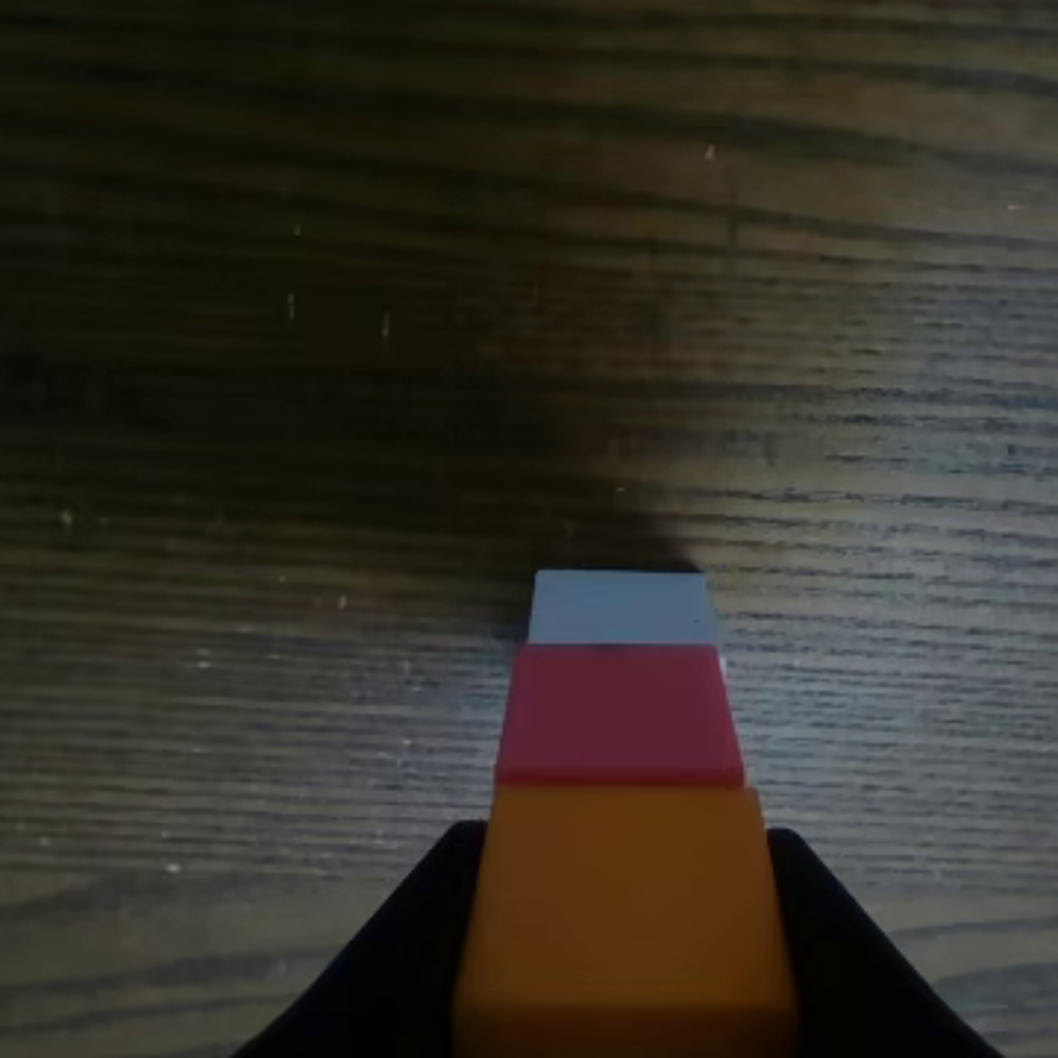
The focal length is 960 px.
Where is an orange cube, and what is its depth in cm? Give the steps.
Position in the image: (627, 950)
Opposite edges: (471, 921), (780, 921)
Apparent size = 780 - 471 = 309 px
Real size: about 2.4 cm
Distance = focal length * real size / apparent size = 960 * 2.4 / 309 = 7.5 cm
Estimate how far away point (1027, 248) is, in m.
0.130
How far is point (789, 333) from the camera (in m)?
0.134
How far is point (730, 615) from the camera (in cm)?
14.9
